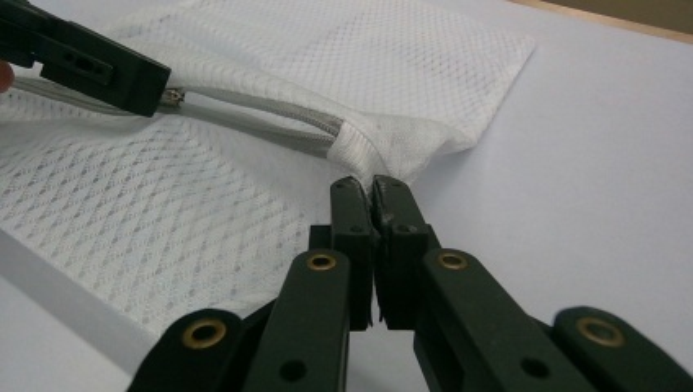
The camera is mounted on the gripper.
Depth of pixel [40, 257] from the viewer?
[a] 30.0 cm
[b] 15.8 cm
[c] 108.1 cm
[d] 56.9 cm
[b] 15.8 cm
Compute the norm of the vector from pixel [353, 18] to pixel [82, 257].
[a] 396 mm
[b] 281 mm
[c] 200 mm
[b] 281 mm
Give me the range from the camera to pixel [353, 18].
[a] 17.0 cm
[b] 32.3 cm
[b] 32.3 cm
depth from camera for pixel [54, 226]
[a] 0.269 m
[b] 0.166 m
[b] 0.166 m
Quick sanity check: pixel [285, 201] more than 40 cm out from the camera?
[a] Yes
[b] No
[b] No
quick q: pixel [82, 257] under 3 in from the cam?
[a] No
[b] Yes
[a] No
